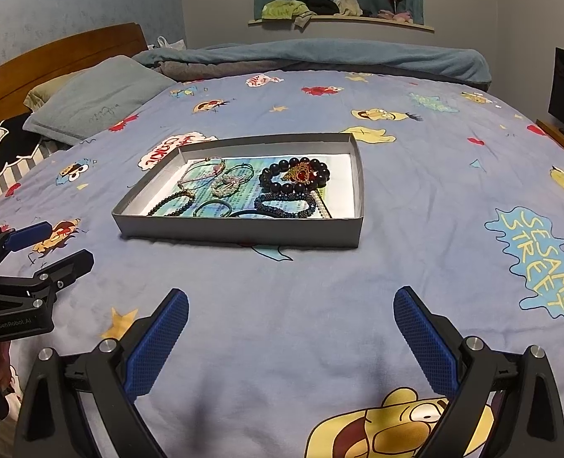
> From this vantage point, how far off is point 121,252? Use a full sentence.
From the lens, point 121,252 is about 26.5cm away.
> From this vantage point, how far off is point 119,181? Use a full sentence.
From the lens, point 119,181 is about 40.1cm away.
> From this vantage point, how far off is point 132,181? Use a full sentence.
From the lens, point 132,181 is about 39.4cm away.
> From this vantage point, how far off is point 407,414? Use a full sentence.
From the lens, point 407,414 is about 11.5cm away.
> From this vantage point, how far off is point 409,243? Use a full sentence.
From the lens, point 409,243 is about 22.0cm away.
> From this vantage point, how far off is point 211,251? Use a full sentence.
From the lens, point 211,251 is about 25.0cm away.
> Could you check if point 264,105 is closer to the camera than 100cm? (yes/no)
Yes
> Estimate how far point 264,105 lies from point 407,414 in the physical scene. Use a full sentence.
The real-world distance between point 407,414 and point 264,105 is approximately 68.9cm.
